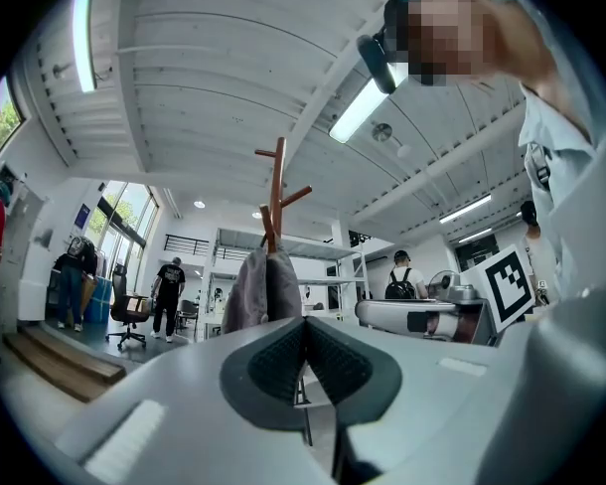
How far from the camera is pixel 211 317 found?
1085 millimetres

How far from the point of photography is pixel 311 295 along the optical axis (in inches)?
208.98

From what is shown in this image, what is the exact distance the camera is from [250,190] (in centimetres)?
221.3

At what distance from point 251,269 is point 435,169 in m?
2.789

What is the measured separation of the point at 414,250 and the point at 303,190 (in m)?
5.781

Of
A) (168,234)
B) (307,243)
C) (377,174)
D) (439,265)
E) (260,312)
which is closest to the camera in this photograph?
(260,312)

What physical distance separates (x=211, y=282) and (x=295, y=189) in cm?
184.8

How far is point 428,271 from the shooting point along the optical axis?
4109 millimetres

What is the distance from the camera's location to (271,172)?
203.6 cm

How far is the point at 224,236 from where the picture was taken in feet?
4.999

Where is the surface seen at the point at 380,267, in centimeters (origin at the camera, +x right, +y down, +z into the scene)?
(288.2, 93.8, 514.3)

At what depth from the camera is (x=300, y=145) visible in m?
1.653

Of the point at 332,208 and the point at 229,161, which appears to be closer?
the point at 229,161

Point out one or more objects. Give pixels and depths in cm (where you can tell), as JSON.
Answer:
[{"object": "grey jacket", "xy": [265, 288]}, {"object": "rack", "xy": [276, 189], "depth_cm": 38.2}]

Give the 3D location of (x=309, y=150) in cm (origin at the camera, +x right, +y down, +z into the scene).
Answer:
(8.1, -116.4, 172.4)

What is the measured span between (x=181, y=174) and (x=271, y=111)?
5.193ft

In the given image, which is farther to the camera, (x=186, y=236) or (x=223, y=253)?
(x=223, y=253)

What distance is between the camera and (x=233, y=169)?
193.0 centimetres
